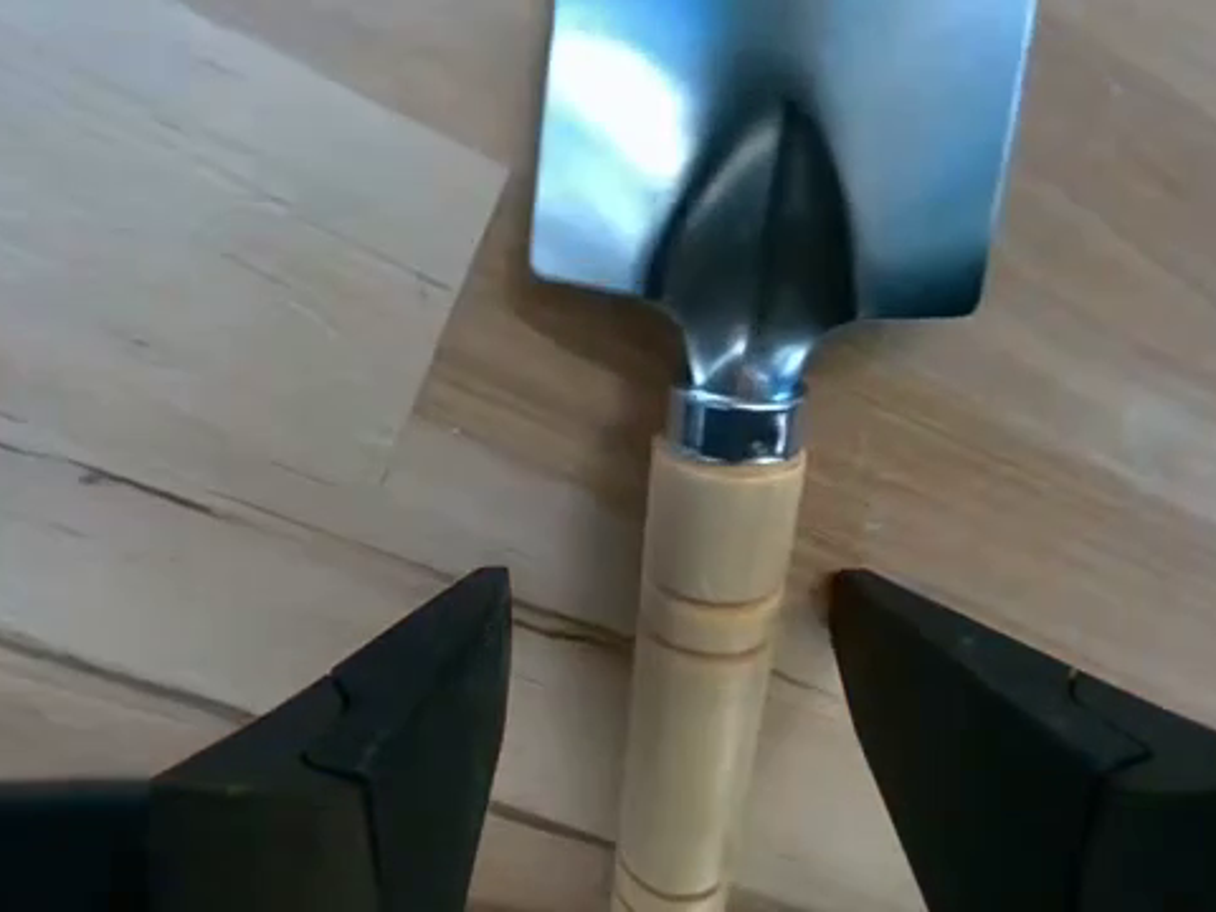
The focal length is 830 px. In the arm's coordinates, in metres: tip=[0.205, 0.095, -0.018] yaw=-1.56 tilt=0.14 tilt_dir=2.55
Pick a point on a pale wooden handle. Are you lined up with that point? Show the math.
Pale wooden handle: pixel (703, 685)
Where the gripper would land: (690, 596)
Offset right in the picture ~ 0.001 m
Offset up in the picture ~ -0.001 m
Picture right, in the arm's axes = (cos(yaw), sin(yaw)) = (cos(-1.56), sin(-1.56)) = (0.011, -1.000)
Picture up, in the arm's axes = (-sin(yaw), cos(yaw)) = (1.000, 0.011)
Move = offset right * picture right + offset up * picture up = 0.001 * (0.011, -1.000) + (-0.001) * (1.000, 0.011) = (-0.001, -0.001) m
Goal = tip + move = (0.205, 0.095) + (-0.001, -0.001) = (0.204, 0.094) m
Length of the move = sqrt((-0.001)**2 + (-0.001)**2) = 0.001 m
Lined up (within 0.02 m)? 0.001 < 0.02, so yes
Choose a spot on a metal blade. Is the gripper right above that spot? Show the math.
Metal blade: pixel (784, 153)
Where the gripper would land: (690, 596)
Offset right in the picture ~ 0.006 m
Offset up in the picture ~ 0.057 m
Picture right, in the arm's axes = (cos(yaw), sin(yaw)) = (cos(-1.56), sin(-1.56)) = (0.011, -1.000)
Picture up, in the arm's axes = (-sin(yaw), cos(yaw)) = (1.000, 0.011)
Move = offset right * picture right + offset up * picture up = 0.006 * (0.011, -1.000) + 0.057 * (1.000, 0.011) = (0.057, -0.005) m
Goal = tip + move = (0.205, 0.095) + (0.057, -0.005) = (0.262, 0.090) m
Length of the move = sqrt(0.057**2 + (-0.005)**2) = 0.057 m
Lined up (within 0.02 m)? 0.057 >= 0.02, so no
